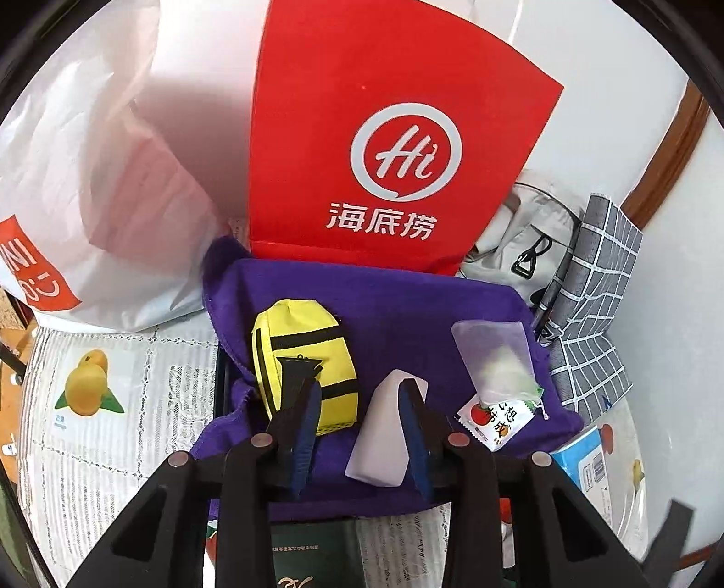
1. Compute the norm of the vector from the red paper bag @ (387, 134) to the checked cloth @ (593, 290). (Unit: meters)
0.312 meters
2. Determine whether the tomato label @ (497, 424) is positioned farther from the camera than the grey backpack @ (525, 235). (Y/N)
N
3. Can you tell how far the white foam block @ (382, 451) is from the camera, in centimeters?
15.5 centimeters
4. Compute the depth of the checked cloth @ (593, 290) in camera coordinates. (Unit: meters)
0.271 meters
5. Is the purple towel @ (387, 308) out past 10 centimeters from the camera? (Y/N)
Y
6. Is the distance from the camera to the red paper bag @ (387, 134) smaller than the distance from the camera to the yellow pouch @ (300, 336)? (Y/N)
Y
